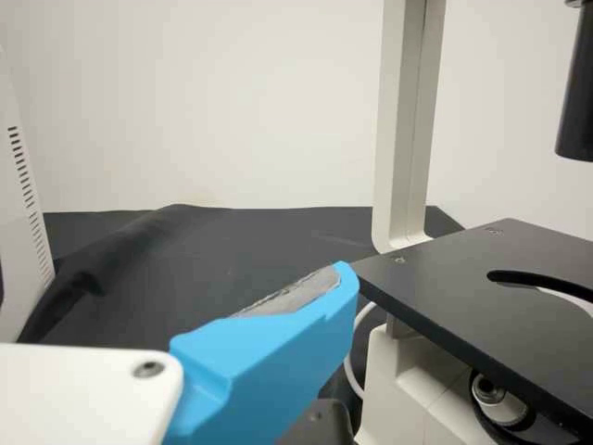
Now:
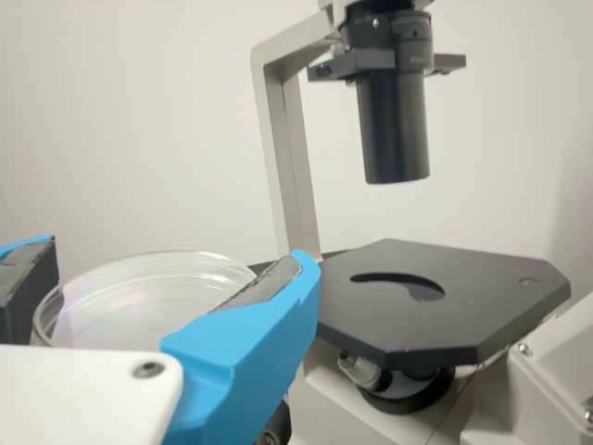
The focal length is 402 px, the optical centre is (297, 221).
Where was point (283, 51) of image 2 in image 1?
out of view
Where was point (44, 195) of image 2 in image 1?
[91, 108]
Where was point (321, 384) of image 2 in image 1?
[419, 393]
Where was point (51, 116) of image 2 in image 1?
[104, 20]
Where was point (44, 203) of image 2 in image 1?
[91, 117]
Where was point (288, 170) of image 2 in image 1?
[409, 121]
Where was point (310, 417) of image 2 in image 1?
[395, 423]
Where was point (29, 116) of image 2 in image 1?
[81, 18]
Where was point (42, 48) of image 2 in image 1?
out of view
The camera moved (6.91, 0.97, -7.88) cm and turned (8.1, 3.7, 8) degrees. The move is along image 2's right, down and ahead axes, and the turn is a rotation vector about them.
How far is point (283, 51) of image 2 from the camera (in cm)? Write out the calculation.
In image 1: out of view, so can't triangulate
Depth by eye ≈ 36.8 cm
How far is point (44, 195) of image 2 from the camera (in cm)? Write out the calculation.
In image 1: (91, 108)
Lens distortion: small
Without the rotation = (91, 108) rotated by (-8.1, -3.7, -8) degrees = (53, 196)
Shift in x = 53 - 44 = 9 px, too small to triangulate
Depth by eye ≈ 108.7 cm
